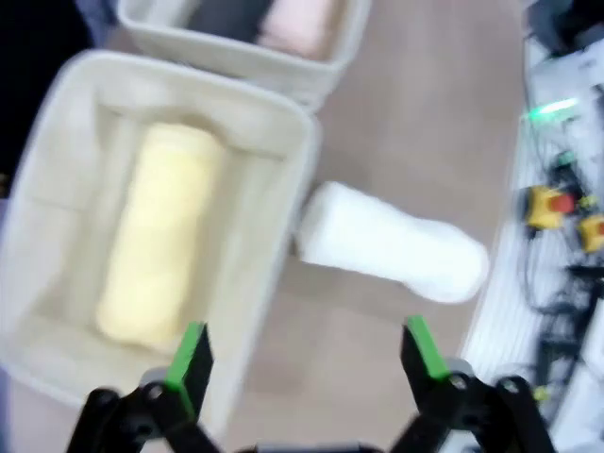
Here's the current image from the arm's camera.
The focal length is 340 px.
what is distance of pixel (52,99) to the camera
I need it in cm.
20.6

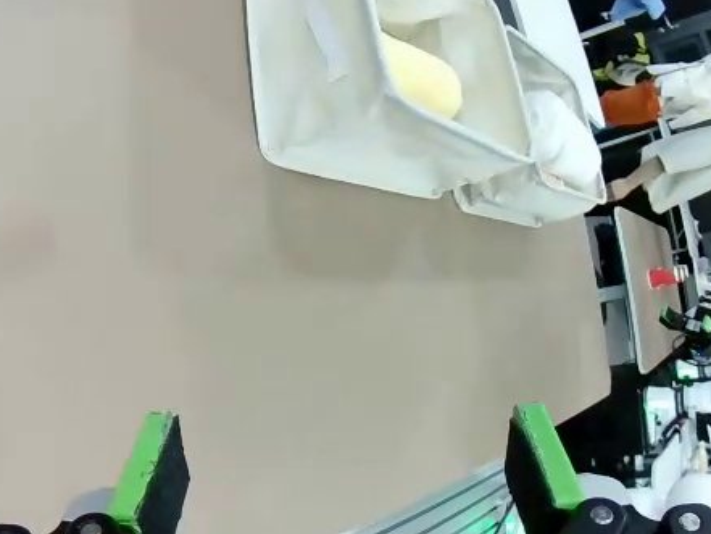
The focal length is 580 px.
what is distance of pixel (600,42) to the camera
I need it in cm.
407.6

